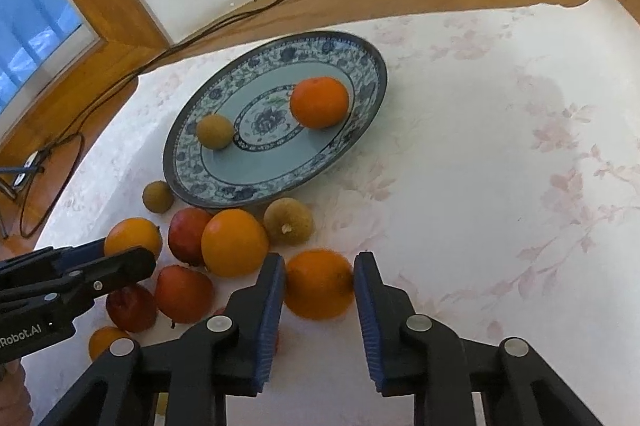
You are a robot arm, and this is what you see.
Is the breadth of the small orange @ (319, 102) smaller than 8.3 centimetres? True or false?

True

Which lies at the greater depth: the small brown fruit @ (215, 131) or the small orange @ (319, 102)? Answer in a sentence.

Of the small brown fruit @ (215, 131) and the small orange @ (319, 102), the one sitting further away is the small brown fruit.

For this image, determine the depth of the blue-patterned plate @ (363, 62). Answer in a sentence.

The distance from the camera to the blue-patterned plate @ (363, 62) is 22.3 centimetres.

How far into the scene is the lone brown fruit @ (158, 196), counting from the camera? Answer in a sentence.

The camera is separated from the lone brown fruit @ (158, 196) by 21.1 centimetres.

